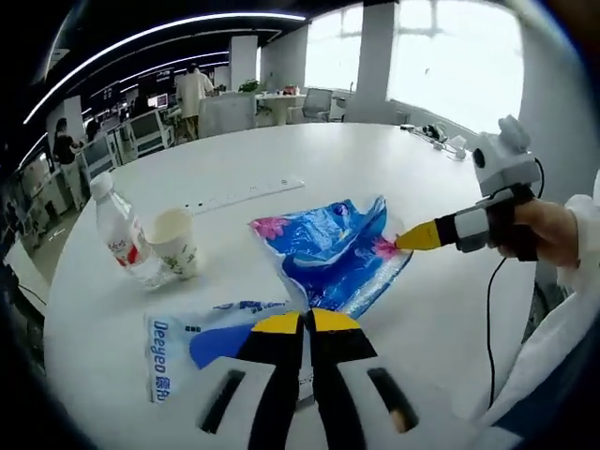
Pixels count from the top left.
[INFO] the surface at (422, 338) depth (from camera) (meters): 0.187
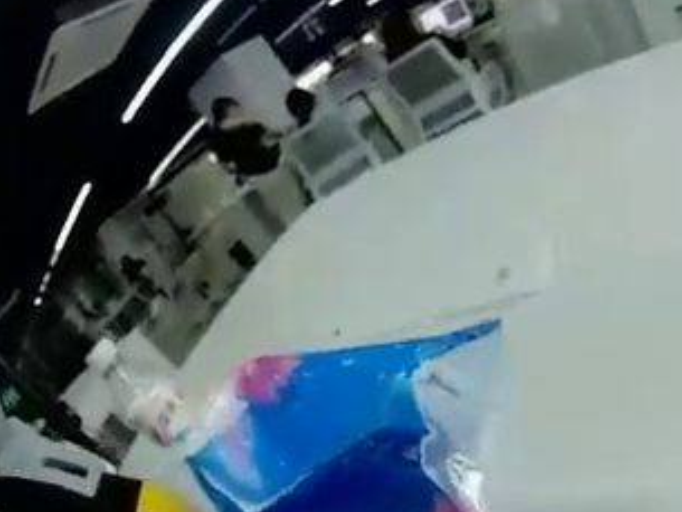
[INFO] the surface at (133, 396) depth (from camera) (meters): 0.404
